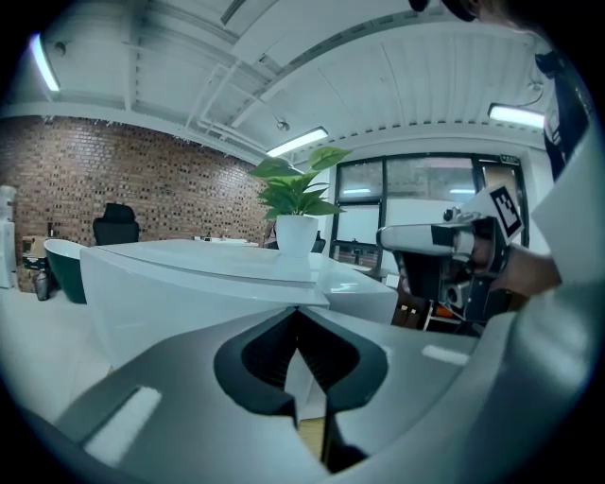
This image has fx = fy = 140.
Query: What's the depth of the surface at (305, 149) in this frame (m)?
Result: approximately 2.76 m
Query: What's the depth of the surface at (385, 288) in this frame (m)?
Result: approximately 0.14 m
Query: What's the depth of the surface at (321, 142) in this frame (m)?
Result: approximately 2.44 m
